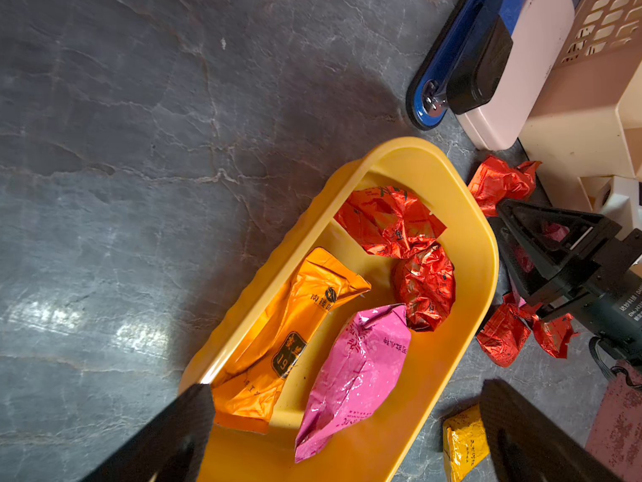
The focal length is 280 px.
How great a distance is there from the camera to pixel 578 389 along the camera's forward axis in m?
0.482

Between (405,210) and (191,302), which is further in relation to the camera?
(405,210)

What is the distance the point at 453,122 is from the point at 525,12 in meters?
0.102

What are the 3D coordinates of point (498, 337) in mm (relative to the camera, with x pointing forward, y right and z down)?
(305, 203, 103)

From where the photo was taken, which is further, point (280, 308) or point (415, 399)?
point (415, 399)

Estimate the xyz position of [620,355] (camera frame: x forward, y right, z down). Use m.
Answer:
(0.206, 0.242, 0.087)

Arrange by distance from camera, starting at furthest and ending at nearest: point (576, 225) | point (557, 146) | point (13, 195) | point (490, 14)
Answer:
point (557, 146) > point (576, 225) > point (490, 14) > point (13, 195)

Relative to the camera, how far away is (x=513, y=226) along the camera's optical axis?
0.251 m

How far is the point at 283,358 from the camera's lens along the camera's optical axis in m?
0.194

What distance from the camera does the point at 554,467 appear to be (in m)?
0.060

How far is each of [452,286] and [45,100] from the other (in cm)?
27.8

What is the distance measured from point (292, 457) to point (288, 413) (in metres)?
0.032

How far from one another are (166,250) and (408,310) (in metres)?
0.175

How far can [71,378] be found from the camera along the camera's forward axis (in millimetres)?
177

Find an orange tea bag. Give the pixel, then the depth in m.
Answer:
(291,330), 0.194 m

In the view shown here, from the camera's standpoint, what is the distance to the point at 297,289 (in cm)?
18.6

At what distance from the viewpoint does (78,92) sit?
15.5 cm

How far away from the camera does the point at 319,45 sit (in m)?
0.196
